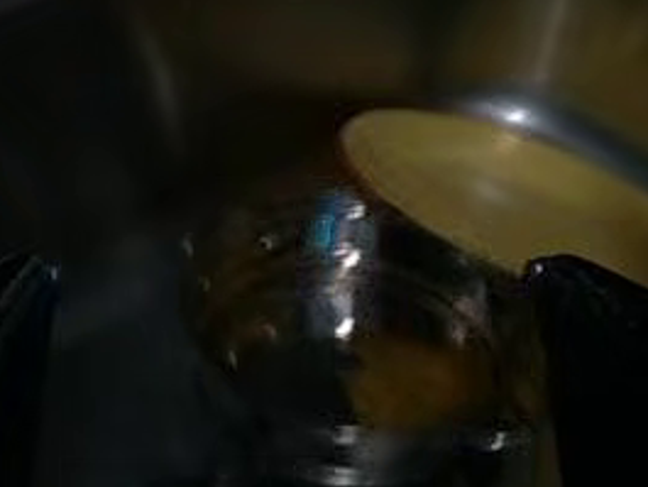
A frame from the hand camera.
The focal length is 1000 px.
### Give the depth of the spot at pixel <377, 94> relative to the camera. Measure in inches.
Along the camera's viewing axis, the spot at pixel <377, 94> is 23.6 inches out.

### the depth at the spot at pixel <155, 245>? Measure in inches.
The z-distance from the camera to the spot at pixel <155, 245> is 20.6 inches.

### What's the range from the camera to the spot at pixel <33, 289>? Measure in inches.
The spot at pixel <33, 289> has a depth from the camera of 3.9 inches.

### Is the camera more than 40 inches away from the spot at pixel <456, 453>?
no

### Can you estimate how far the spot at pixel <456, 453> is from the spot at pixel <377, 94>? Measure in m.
The vector from the spot at pixel <377, 94> to the spot at pixel <456, 453> has a length of 0.231 metres.

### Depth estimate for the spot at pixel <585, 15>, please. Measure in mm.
The depth of the spot at pixel <585, 15> is 582 millimetres.

